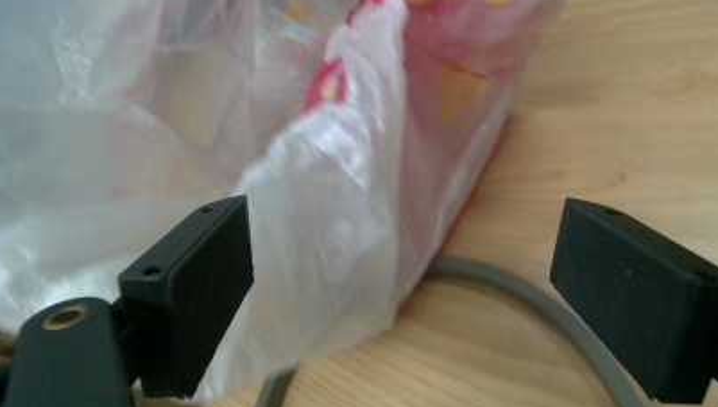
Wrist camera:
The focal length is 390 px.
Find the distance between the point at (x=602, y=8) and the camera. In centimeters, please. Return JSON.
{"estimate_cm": 28.3}
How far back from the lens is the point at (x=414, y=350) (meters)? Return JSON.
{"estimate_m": 0.227}
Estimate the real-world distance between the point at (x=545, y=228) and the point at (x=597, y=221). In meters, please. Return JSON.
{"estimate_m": 0.153}
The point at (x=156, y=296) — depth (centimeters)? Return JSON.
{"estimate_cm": 6.5}
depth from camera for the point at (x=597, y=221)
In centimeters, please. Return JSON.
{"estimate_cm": 8.3}
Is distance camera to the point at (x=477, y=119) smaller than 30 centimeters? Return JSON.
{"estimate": true}
